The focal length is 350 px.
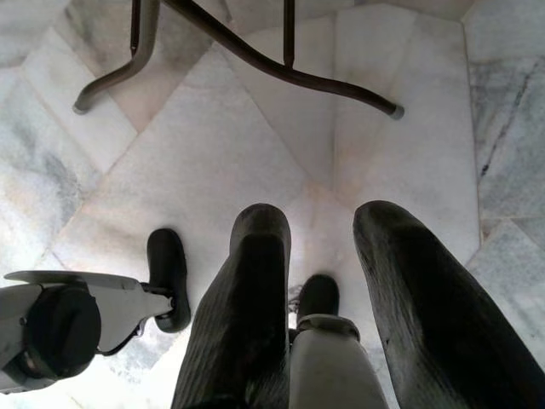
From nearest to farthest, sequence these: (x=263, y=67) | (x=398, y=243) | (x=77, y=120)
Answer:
(x=398, y=243)
(x=263, y=67)
(x=77, y=120)

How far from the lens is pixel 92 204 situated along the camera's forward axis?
0.694 meters

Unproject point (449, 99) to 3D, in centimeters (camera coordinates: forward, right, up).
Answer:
(64.5, 33.1, 19.3)

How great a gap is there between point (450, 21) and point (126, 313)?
74.7cm

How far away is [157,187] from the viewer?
0.681m

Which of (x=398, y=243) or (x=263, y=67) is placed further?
(x=263, y=67)

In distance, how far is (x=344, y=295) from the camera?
2.085 ft

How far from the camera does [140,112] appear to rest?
0.693 metres

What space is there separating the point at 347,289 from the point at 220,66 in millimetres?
495

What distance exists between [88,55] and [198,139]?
302 mm

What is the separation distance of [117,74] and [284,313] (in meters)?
0.603

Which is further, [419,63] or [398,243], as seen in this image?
[419,63]

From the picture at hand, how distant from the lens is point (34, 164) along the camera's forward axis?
715 mm

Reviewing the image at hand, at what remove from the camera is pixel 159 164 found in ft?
2.238

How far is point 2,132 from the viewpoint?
729 millimetres

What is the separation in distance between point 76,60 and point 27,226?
35.8cm

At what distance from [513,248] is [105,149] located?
80.3cm

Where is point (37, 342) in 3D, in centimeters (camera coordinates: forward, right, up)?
(30.2, -20.7, -12.3)

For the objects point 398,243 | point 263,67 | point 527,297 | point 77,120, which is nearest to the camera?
point 398,243

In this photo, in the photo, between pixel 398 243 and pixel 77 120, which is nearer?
pixel 398 243

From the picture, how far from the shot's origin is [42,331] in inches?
12.03

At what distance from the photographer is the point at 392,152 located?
0.645 m

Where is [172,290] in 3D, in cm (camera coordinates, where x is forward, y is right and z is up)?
(62.1, -18.2, -15.9)
